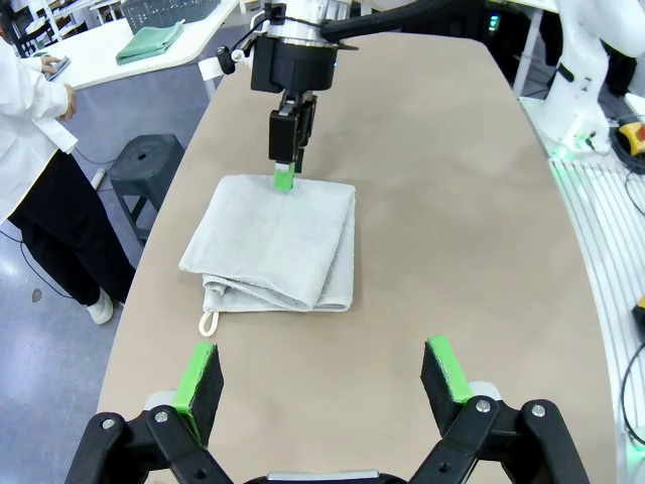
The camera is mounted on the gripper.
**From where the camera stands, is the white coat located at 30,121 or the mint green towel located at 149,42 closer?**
Closer: the white coat

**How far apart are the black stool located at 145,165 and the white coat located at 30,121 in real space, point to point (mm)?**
About 647 millimeters apart.

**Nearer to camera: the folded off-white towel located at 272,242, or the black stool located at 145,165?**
I'd say the folded off-white towel.

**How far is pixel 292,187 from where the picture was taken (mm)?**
Approximately 448 millimeters.

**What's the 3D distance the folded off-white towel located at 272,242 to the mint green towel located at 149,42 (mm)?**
About 820 millimeters apart.

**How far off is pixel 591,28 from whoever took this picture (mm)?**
Depth: 493 millimeters.

